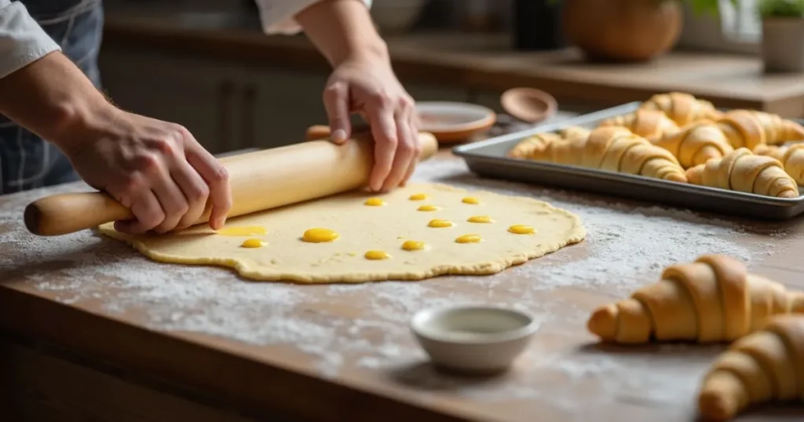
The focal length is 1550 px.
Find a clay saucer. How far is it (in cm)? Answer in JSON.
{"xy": [454, 120], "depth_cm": 187.4}
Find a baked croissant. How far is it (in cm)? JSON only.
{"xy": [612, 154], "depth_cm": 156.6}
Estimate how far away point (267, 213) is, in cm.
149.4
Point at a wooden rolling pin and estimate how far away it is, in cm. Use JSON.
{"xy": [243, 181], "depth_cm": 143.9}
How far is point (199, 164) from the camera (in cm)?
136.4
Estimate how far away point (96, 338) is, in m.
1.229
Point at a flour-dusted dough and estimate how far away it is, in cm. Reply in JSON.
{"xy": [373, 235], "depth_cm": 140.4}
